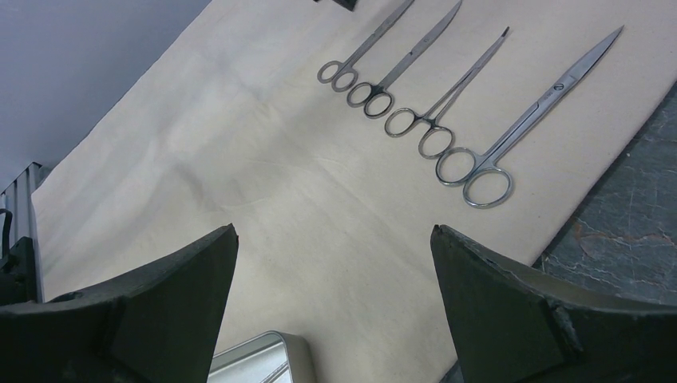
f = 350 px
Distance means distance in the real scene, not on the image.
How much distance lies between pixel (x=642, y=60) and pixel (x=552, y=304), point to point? It comes to 24.0 centimeters.
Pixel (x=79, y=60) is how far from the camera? Around 59.7 centimeters.
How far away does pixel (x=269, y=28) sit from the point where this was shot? The depth is 45.1 centimeters.
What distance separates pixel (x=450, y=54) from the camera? Somewhere near 29.2 centimeters.
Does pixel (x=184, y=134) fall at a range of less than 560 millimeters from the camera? yes
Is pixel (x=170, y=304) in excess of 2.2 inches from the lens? yes
